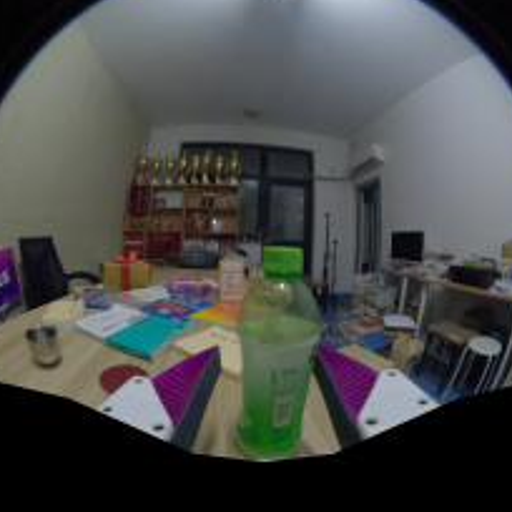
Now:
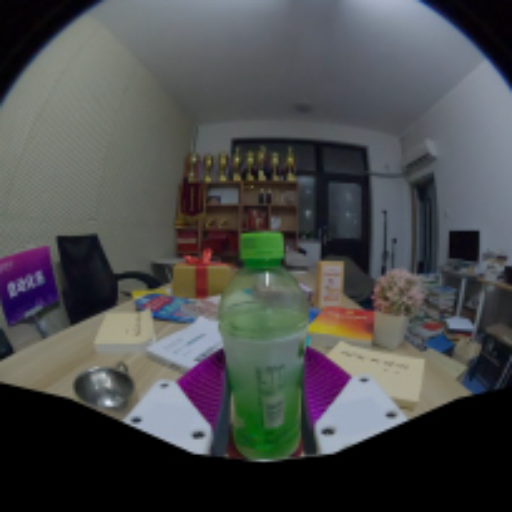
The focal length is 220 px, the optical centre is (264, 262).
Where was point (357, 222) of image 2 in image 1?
[299, 224]
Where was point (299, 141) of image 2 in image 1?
[246, 146]
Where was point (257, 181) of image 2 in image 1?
[201, 185]
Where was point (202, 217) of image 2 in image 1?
[147, 219]
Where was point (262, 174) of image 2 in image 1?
[206, 177]
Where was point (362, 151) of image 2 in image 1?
[308, 156]
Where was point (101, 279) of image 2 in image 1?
[54, 279]
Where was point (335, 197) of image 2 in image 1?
[277, 200]
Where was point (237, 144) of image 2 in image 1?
[185, 147]
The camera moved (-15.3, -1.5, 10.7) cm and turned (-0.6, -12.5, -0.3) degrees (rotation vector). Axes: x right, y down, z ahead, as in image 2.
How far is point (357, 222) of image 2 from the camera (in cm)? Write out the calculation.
Same point in image 1: (299, 224)
Lens distortion: too large to triangulate
Estimated depth ≈ 324.2 cm
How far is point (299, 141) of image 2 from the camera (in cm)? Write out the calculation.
Same point in image 1: (246, 146)
Lens distortion: too large to triangulate
Estimated depth ≈ 317.2 cm
